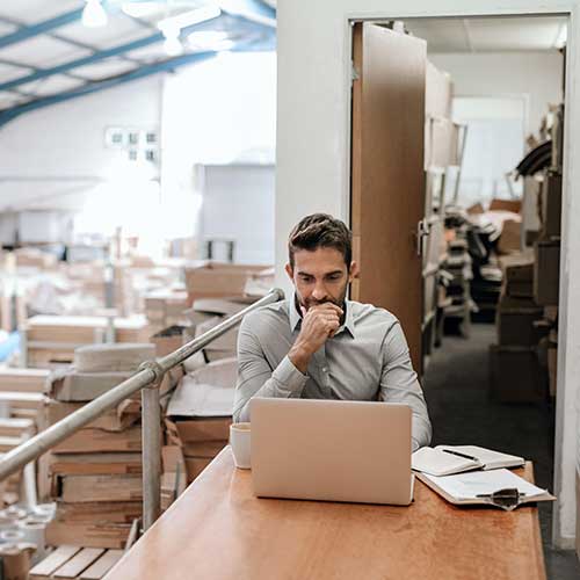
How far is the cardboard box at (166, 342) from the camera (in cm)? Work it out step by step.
Opposite edges: (152, 342), (186, 328)
True size: about 17.9 cm
Size in the image = sqrt((186 - 152)^2 + (342 - 328)^2) = 37 px
Focal length: about 950 px
Distance = focal length * true size / size in the image = 950 * 17.9 / 37 = 459.6 cm
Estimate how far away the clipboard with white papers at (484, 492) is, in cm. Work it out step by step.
Opposite edges: (420, 481), (551, 494)
True size: about 25.1 cm
Size in the image = sqrt((551 - 420)^2 + (494 - 481)^2) = 132 px
Distance = focal length * true size / size in the image = 950 * 25.1 / 132 = 180.6 cm
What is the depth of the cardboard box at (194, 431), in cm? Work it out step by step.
Opposite edges: (166, 418), (230, 418)
True size: about 25.3 cm
Size in the image = 230 - 166 = 64 px
Distance = focal length * true size / size in the image = 950 * 25.3 / 64 = 375.5 cm
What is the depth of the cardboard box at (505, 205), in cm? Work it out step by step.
Opposite edges: (489, 203), (522, 206)
True size: about 36.0 cm
Size in the image = sqrt((522 - 489)^2 + (206 - 203)^2) = 33 px
Distance = focal length * true size / size in the image = 950 * 36.0 / 33 = 1036.4 cm
